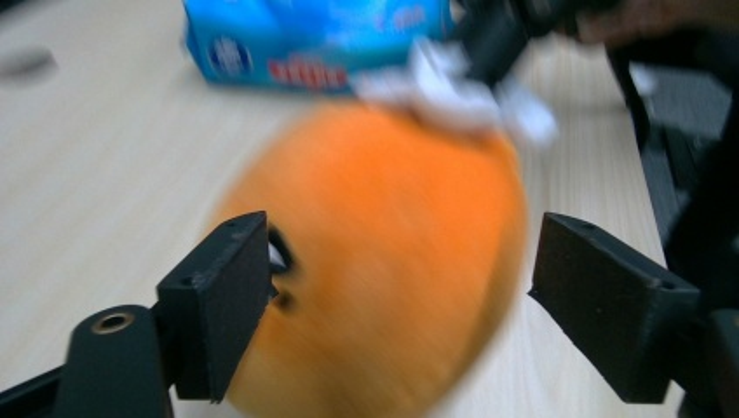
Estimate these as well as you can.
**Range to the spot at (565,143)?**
The range from the camera to the spot at (565,143) is 28.3 cm.

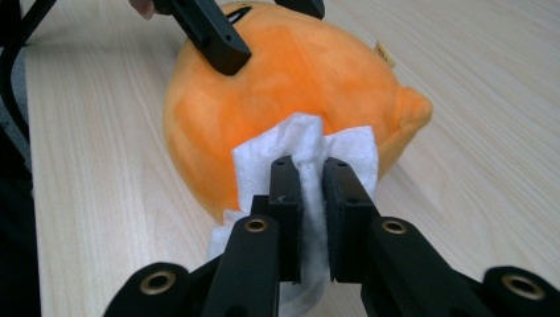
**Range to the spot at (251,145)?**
The range from the camera to the spot at (251,145) is 10.0 cm.

